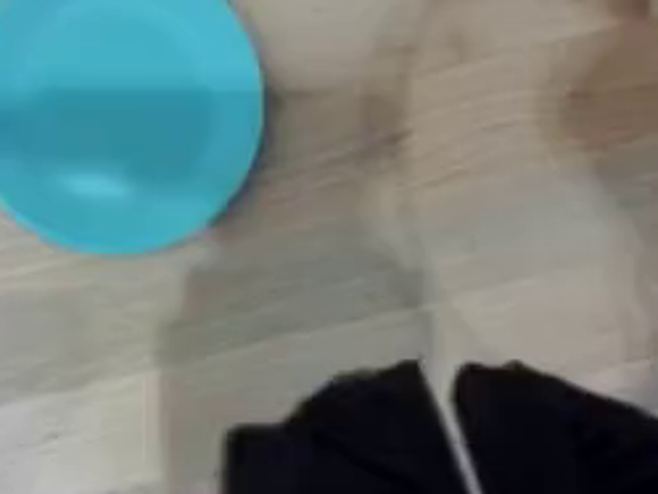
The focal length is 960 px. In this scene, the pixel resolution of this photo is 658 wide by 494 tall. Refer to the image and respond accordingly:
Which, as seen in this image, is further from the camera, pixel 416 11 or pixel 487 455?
pixel 416 11

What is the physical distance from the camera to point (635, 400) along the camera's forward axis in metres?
0.42

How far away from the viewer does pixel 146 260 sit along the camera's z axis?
37.9 cm

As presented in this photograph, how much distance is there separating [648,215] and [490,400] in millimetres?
259

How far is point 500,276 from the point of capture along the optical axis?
0.41 meters

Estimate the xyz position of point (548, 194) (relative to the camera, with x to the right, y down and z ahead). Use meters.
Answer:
(0.089, -0.021, 0.409)

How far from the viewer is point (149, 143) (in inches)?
14.65

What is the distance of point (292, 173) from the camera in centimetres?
38.8

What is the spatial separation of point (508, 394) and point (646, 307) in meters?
0.26

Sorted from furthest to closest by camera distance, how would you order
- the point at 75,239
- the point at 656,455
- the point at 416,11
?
the point at 416,11 > the point at 75,239 > the point at 656,455

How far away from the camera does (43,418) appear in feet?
1.23

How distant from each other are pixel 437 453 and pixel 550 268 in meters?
0.26

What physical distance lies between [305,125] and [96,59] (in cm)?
8.5

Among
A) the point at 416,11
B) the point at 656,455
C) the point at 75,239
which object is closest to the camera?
the point at 656,455

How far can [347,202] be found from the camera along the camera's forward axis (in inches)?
15.49

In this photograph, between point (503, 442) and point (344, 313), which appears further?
point (344, 313)

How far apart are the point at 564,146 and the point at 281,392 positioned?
0.501ft

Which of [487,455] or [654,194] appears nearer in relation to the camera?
[487,455]

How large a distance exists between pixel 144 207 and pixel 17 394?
0.298ft

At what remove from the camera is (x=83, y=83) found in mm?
367

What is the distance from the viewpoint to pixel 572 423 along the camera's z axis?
175 millimetres

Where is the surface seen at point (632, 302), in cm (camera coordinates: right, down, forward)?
(12.6, 2.4, 41.9)

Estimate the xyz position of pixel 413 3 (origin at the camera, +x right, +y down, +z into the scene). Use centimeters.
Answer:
(3.2, -9.5, 39.5)
